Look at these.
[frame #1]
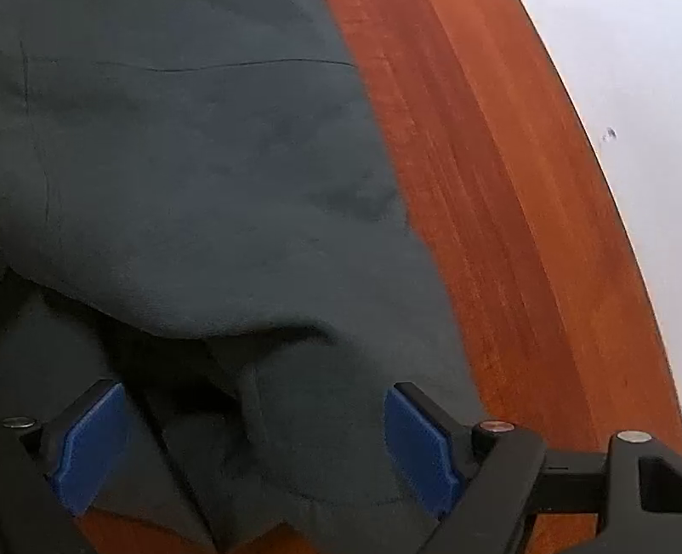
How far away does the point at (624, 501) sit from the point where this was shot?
78mm.
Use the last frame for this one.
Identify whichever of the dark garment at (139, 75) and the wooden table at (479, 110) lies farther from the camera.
The wooden table.
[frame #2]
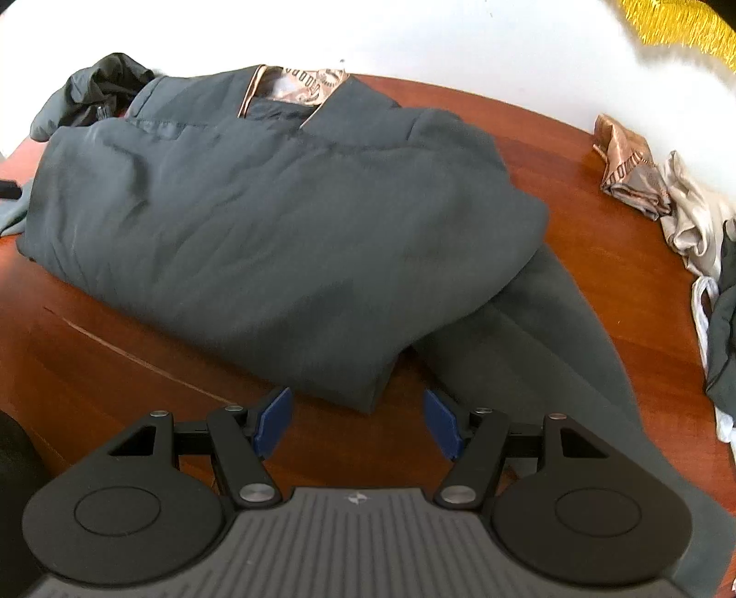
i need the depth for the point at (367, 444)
243mm.
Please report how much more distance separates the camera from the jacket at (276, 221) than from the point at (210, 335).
47mm.
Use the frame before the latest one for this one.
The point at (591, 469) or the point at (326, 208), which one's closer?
The point at (591, 469).
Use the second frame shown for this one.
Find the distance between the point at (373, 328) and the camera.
203mm.
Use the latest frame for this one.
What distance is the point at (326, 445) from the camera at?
244mm.
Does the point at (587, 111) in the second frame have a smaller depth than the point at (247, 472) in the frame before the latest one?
No.
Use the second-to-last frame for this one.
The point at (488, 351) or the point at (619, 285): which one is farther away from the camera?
The point at (619, 285).
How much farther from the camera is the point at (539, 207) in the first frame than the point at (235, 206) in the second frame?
135mm.
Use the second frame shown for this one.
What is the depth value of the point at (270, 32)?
432mm.
